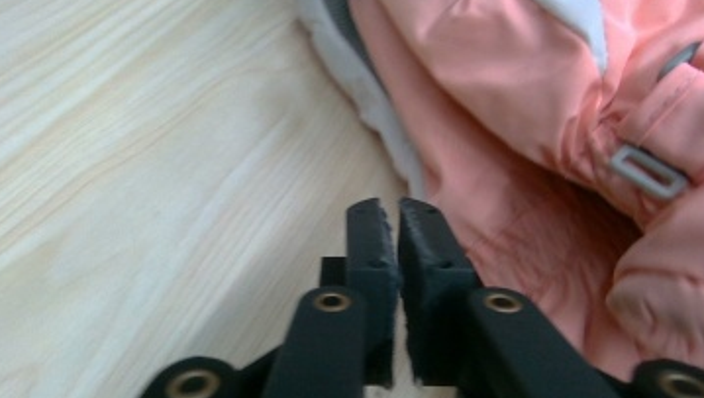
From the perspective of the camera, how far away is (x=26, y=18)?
0.163 m

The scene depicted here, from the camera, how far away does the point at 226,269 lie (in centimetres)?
13.5

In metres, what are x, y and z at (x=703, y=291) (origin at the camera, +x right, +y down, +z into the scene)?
(0.072, 0.019, 0.086)

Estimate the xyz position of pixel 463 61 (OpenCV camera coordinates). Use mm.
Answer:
(35, -43, 133)

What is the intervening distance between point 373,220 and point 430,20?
0.260 ft

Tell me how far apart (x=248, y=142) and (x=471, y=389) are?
116mm

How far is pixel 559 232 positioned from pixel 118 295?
137 millimetres

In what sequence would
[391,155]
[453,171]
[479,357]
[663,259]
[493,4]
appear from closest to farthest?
[479,357] → [663,259] → [493,4] → [453,171] → [391,155]

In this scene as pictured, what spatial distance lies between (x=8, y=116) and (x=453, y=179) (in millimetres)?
151

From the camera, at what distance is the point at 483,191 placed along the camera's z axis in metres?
0.139

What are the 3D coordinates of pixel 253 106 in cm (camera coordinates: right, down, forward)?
(-3.8, -3.5, 16.4)

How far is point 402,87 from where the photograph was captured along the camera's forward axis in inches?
6.12

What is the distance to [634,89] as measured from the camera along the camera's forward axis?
0.411ft

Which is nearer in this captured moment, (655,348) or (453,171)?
(655,348)

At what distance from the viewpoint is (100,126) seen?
0.149 metres

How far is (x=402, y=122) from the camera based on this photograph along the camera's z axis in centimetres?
15.5

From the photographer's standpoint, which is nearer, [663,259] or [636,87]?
[663,259]

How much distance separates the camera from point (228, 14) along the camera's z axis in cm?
18.3

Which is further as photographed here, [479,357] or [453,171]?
[453,171]

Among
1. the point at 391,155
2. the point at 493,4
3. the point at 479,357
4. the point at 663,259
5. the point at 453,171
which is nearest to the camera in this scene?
the point at 479,357

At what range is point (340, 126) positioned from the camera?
0.168 metres

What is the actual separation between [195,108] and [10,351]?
0.094m

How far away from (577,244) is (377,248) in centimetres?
8.2
